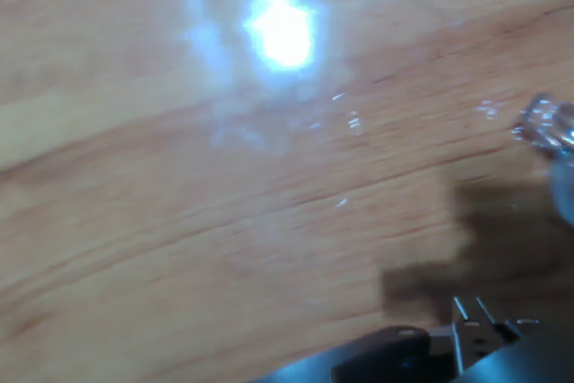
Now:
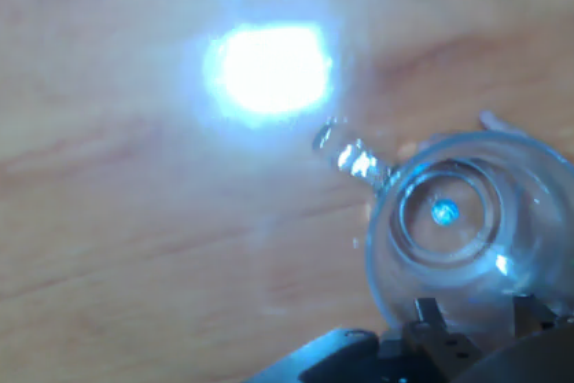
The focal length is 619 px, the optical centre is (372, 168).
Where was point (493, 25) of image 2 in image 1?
out of view
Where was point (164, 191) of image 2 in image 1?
[299, 145]
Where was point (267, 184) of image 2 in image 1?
[394, 138]
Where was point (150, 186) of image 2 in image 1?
[287, 140]
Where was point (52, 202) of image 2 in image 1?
[197, 156]
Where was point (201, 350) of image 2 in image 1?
[334, 291]
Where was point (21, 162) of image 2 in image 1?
[167, 120]
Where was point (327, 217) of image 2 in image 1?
[450, 168]
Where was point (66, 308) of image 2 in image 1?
[211, 253]
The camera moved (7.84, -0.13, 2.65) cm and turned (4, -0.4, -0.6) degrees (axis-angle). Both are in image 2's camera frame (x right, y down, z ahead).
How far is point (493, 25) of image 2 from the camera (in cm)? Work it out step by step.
Match in image 1: out of view, so can't triangulate
Depth by eye ≈ 36.2 cm
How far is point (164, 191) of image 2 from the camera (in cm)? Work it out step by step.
Match in image 1: (299, 145)
Lens distortion: small
With the camera's turn undone = (299, 145) rotated by (-4, 0.4, 0.6) degrees = (303, 187)
Parallax in x = 303 - 164 = 139 px
Pixels from centre = 303 - 372 = -69 px
Depth = (focal length * move right - pixels from centre * move ahead) / parallax = (619 * 7.84 - (-69) * 2.65) / 139 = (4852.96 - (-182.85)) / 139 = 5035.81 / 139 = 36.2 cm
